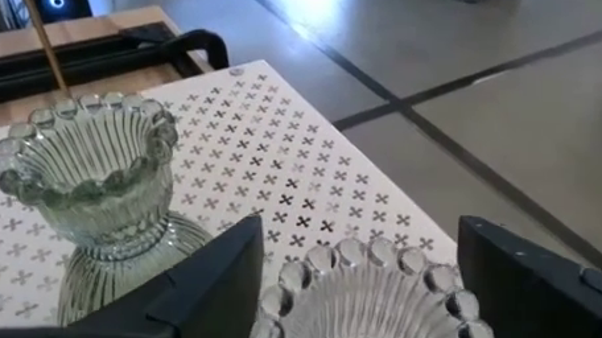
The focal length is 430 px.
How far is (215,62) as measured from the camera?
569 millimetres

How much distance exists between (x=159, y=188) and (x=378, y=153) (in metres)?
1.64

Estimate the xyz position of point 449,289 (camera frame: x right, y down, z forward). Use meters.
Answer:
(0.030, 0.025, 0.085)

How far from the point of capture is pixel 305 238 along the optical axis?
191 millimetres

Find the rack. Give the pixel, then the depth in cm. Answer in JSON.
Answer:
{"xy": [304, 168], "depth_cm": 22.5}

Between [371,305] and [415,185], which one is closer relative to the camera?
[371,305]

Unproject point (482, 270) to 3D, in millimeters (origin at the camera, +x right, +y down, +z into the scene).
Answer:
(40, 22, 91)

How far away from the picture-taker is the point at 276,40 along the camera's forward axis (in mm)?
2469

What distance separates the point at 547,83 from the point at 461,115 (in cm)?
60.9

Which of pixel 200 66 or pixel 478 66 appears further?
pixel 478 66

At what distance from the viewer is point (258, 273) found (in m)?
0.10

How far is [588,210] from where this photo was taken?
1476mm

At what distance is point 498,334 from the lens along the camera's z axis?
3.35 inches

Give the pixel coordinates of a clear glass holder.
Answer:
[363, 313]

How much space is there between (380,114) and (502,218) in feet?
2.34

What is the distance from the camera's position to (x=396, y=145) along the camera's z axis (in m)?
1.75

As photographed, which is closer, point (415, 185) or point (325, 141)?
point (325, 141)

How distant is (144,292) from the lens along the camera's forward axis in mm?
69

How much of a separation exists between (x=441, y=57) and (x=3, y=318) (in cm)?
243.9
